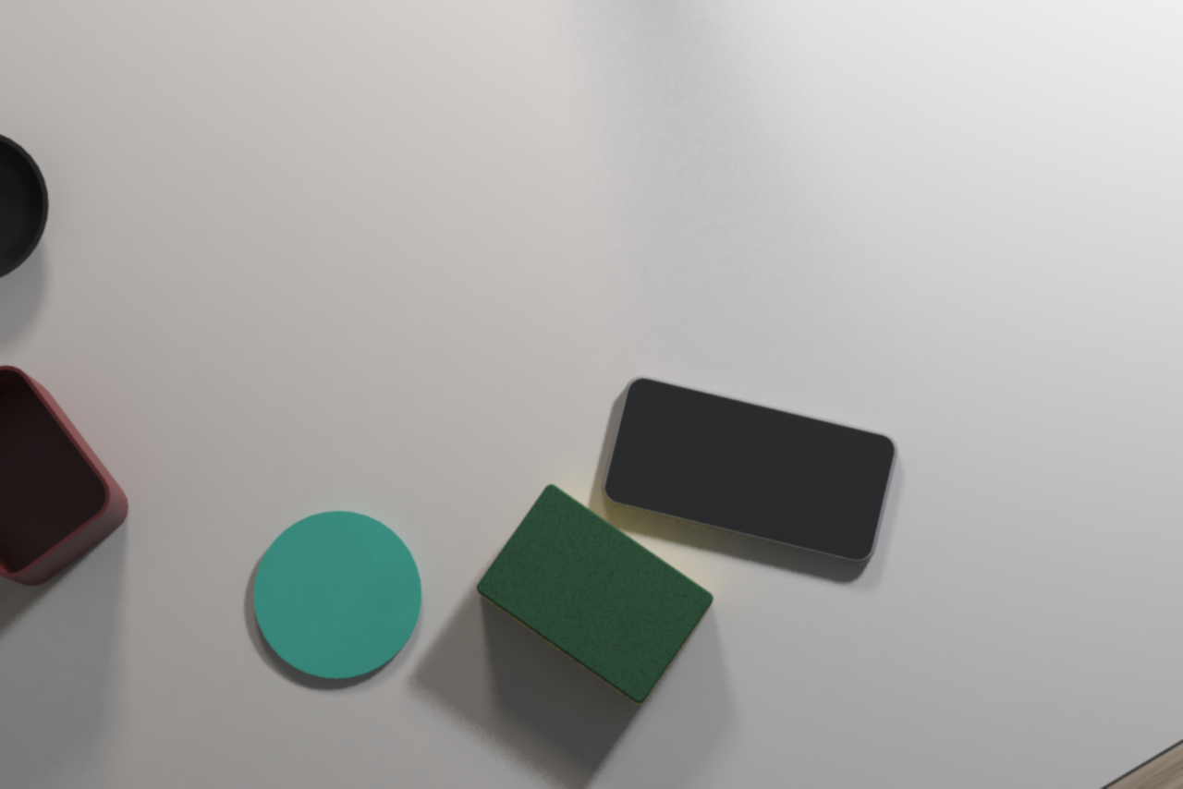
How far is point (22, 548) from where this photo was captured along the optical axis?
1.633m

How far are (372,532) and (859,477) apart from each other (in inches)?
10.32

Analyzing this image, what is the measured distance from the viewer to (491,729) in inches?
63.75

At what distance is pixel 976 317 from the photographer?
1.647 meters

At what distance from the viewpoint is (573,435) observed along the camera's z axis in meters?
1.641

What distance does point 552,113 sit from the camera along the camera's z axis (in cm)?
166.6

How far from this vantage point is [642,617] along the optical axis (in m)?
1.595

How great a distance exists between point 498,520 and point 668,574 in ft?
0.332

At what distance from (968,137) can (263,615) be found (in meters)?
0.462

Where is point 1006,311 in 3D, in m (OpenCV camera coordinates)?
(0.225, -0.045, 1.647)

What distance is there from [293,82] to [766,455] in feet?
1.086

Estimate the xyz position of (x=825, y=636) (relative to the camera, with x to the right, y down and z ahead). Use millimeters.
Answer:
(125, 129, 1624)

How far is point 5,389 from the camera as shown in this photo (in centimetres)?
163.5

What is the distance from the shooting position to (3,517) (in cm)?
163.6
